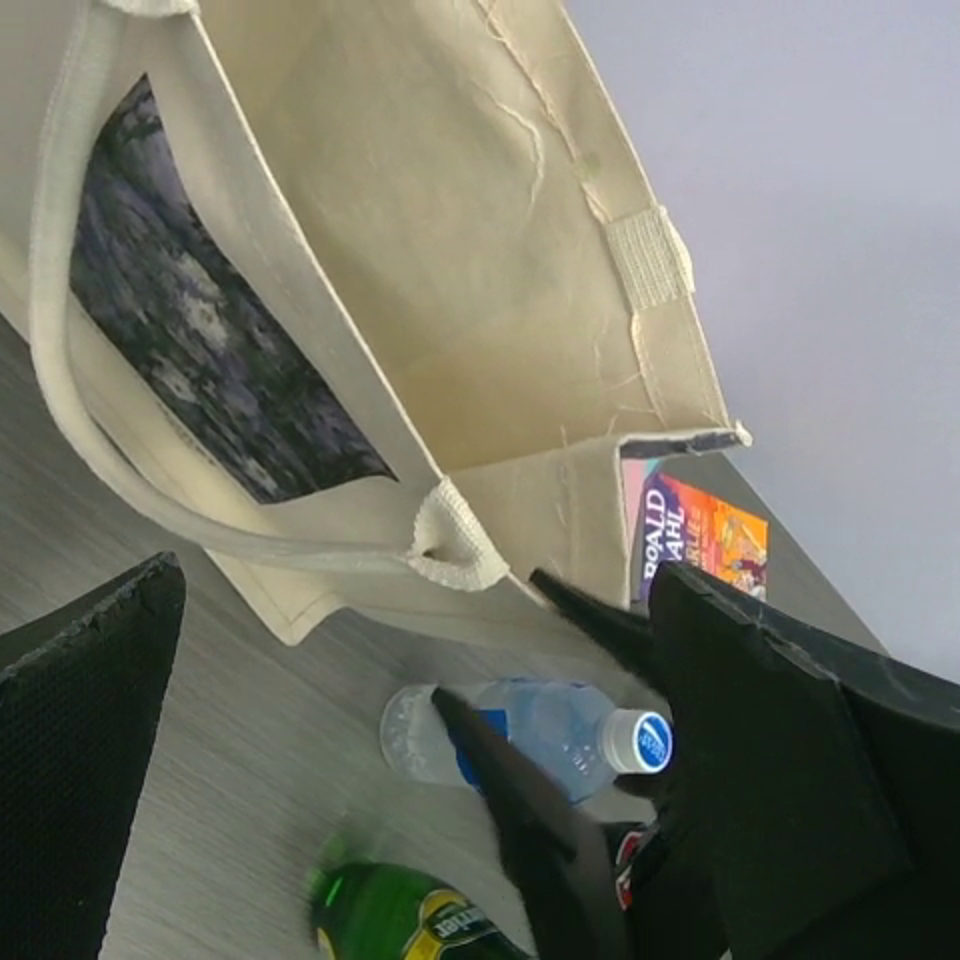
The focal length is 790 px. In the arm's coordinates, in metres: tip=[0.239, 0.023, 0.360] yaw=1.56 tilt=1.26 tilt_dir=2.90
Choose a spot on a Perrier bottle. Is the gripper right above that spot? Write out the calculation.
Perrier bottle: pixel (375, 911)
Going straight down, the gripper lands at: (45, 675)
Gap right in the picture ≈ 0.172 m
Gap up in the picture ≈ -0.123 m
Picture right, in the arm's axes = (cos(yaw), sin(yaw)) = (cos(1.56), sin(1.56)) = (0.011, 1.000)
Picture up, in the arm's axes = (-sin(yaw), cos(yaw)) = (-1.000, 0.011)
Move = gap right · picture right + gap up · picture up = 0.172 · (0.011, 1.000) + (-0.123) · (-1.000, 0.011) = (0.125, 0.171) m
Target = tip + move = (0.239, 0.023) + (0.125, 0.171) = (0.364, 0.194) m
Length of the move = √(0.125² + 0.171²) = 0.212 m
Lined up (within 0.02 m)? 0.212 ≥ 0.02, so no
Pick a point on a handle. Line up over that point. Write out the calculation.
Handle: pixel (447, 529)
Going straight down, the gripper lands at: (45, 675)
Gap right in the picture ≈ 0.064 m
Gap up in the picture ≈ 0.035 m
Picture right, in the arm's axes = (cos(yaw), sin(yaw)) = (cos(1.56), sin(1.56)) = (0.011, 1.000)
Picture up, in the arm's axes = (-sin(yaw), cos(yaw)) = (-1.000, 0.011)
Move = gap right · picture right + gap up · picture up = 0.064 · (0.011, 1.000) + 0.035 · (-1.000, 0.011) = (-0.034, 0.064) m
Target = tip + move = (0.239, 0.023) + (-0.034, 0.064) = (0.205, 0.087) m
Length of the move = √((-0.034)² + 0.064²) = 0.072 m
Lined up before moving (within 0.02 m)? 0.072 ≥ 0.02, so no
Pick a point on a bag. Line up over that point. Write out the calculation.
Bag: pixel (353, 251)
Going straight down, the gripper lands at: (45, 675)
Gap right in the picture ≈ 0.107 m
Gap up in the picture ≈ 0.236 m
Picture right, in the arm's axes = (cos(yaw), sin(yaw)) = (cos(1.56), sin(1.56)) = (0.011, 1.000)
Picture up, in the arm's axes = (-sin(yaw), cos(yaw)) = (-1.000, 0.011)
Move = gap right · picture right + gap up · picture up = 0.107 · (0.011, 1.000) + 0.236 · (-1.000, 0.011) = (-0.235, 0.110) m
Target = tip + move = (0.239, 0.023) + (-0.235, 0.110) = (0.004, 0.133) m
Length of the move = √((-0.235)² + 0.110²) = 0.259 m
Lined up before moving (within 0.02 m)? 0.259 ≥ 0.02, so no
